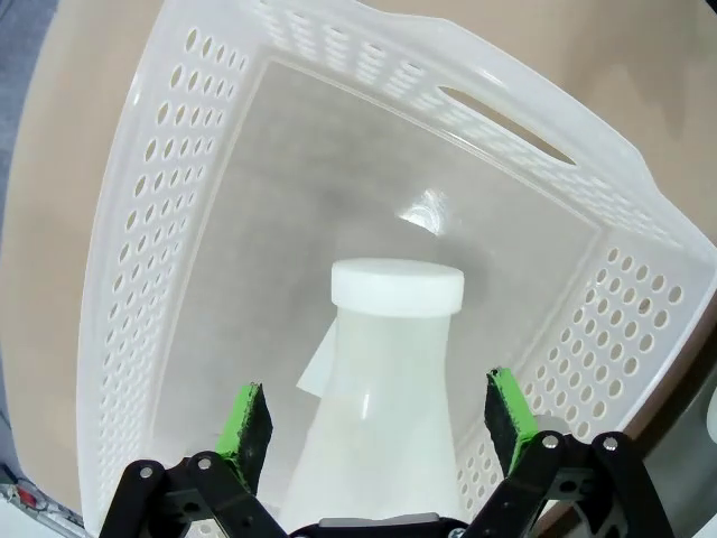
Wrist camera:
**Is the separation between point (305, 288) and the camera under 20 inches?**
Yes

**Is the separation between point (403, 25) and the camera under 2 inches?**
No

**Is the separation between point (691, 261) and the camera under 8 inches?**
Yes

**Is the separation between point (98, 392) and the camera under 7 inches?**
Yes

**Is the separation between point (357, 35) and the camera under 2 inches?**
No

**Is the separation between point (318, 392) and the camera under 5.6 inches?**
No

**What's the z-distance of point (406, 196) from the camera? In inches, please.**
6.9 inches

